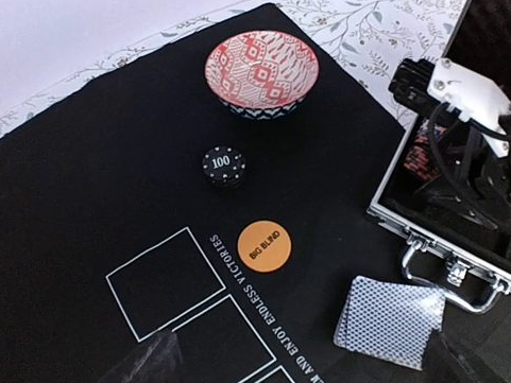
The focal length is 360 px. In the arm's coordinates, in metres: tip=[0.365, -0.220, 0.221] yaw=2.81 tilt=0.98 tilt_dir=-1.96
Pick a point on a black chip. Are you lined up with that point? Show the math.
Black chip: pixel (224, 164)
Spot straight below the gripper: (282, 357)
Offset right in the picture ≈ -0.060 m
Offset up in the picture ≈ 0.177 m
Picture right, in the arm's axes = (cos(yaw), sin(yaw)) = (cos(2.81), sin(2.81)) = (-0.946, 0.326)
Picture up, in the arm's axes = (-sin(yaw), cos(yaw)) = (-0.326, -0.946)
Move = offset right × picture right + offset up × picture up = -0.060 × (-0.946, 0.326) + 0.177 × (-0.326, -0.946) = (-0.001, -0.187) m
New position = tip + move = (0.365, -0.220) + (-0.001, -0.187) = (0.364, -0.407) m
Length of the move = √((-0.001)² + (-0.187)²) = 0.187 m
Lined up (within 0.02 m)? 0.187 ≥ 0.02, so no
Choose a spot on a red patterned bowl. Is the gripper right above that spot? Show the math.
Red patterned bowl: pixel (262, 72)
Spot straight below the gripper: (282, 357)
Offset right in the picture ≈ -0.030 m
Offset up in the picture ≈ 0.305 m
Picture right, in the arm's axes = (cos(yaw), sin(yaw)) = (cos(2.81), sin(2.81)) = (-0.946, 0.326)
Picture up, in the arm's axes = (-sin(yaw), cos(yaw)) = (-0.326, -0.946)
Move = offset right × picture right + offset up × picture up = -0.030 × (-0.946, 0.326) + 0.305 × (-0.326, -0.946) = (-0.071, -0.298) m
New position = tip + move = (0.365, -0.220) + (-0.071, -0.298) = (0.294, -0.518) m
Length of the move = √((-0.071)² + (-0.298)²) = 0.306 m
Lined up (within 0.02 m)? 0.306 ≥ 0.02, so no
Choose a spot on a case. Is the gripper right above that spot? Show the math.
Case: pixel (479, 263)
Spot straight below the gripper: (282, 357)
Offset right in the picture ≈ 0.177 m
Offset up in the picture ≈ 0.073 m
Picture right, in the arm's axes = (cos(yaw), sin(yaw)) = (cos(2.81), sin(2.81)) = (-0.946, 0.326)
Picture up, in the arm's axes = (-sin(yaw), cos(yaw)) = (-0.326, -0.946)
Move = offset right × picture right + offset up × picture up = 0.177 × (-0.946, 0.326) + 0.073 × (-0.326, -0.946) = (-0.191, -0.011) m
New position = tip + move = (0.365, -0.220) + (-0.191, -0.011) = (0.174, -0.231) m
Length of the move = √((-0.191)² + (-0.011)²) = 0.191 m
Lined up (within 0.02 m)? 0.191 ≥ 0.02, so no
